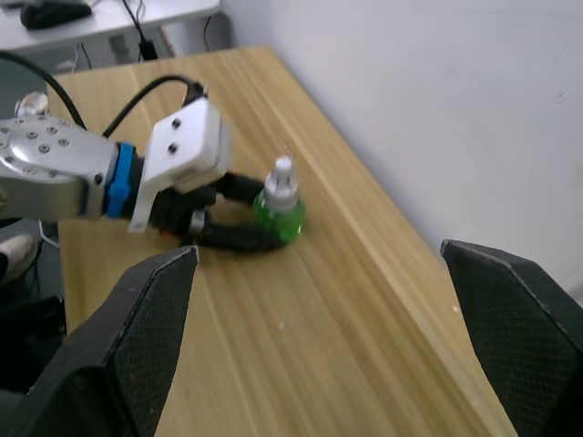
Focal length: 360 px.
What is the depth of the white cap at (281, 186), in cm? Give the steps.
Real size ≈ 4.5 cm
Edges: (281, 157), (281, 211)
Apparent size = 211 − 157 = 54 px
Depth = focal length × real size ÷ apparent size = 360 × 4.5 ÷ 54 = 30.0 cm
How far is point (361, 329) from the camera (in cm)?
25.9
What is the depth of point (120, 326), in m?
0.062
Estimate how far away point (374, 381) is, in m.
0.237
